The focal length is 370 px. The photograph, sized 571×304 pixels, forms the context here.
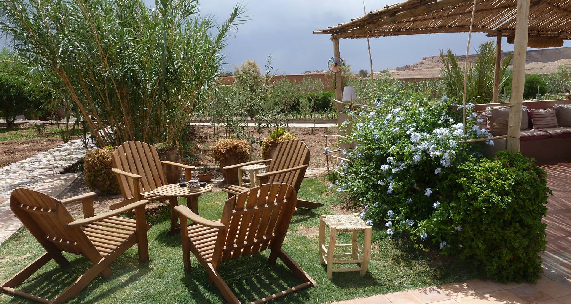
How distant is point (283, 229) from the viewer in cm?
284

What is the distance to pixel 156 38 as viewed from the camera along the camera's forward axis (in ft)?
18.7

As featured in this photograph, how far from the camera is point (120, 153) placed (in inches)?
168

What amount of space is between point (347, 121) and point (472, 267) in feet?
8.94

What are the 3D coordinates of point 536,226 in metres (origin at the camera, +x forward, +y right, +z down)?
(2.66, 1.78, 0.53)

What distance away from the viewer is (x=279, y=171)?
12.9ft

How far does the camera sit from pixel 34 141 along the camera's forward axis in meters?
11.9

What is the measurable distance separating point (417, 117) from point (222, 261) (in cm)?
231

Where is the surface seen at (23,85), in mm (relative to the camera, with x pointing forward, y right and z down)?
(14680, -10275, -2608)

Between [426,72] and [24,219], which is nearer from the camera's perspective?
[24,219]

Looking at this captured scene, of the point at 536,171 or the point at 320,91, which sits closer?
the point at 536,171

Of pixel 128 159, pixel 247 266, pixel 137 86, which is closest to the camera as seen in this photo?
pixel 247 266

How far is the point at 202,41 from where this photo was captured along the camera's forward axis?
6.34 m

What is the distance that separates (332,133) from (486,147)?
793 centimetres

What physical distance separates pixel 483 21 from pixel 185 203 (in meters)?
5.51

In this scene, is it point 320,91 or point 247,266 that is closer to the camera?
point 247,266

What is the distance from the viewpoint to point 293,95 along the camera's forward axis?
14.1 metres

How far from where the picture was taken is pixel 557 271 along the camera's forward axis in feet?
9.30

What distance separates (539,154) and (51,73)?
7621mm

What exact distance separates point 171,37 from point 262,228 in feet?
13.6

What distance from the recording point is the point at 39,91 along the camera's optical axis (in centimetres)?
734

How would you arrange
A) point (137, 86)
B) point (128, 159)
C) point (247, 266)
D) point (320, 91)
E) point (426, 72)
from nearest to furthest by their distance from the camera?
point (247, 266), point (128, 159), point (137, 86), point (320, 91), point (426, 72)

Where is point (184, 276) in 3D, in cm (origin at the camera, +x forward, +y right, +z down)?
(290, -78, 96)
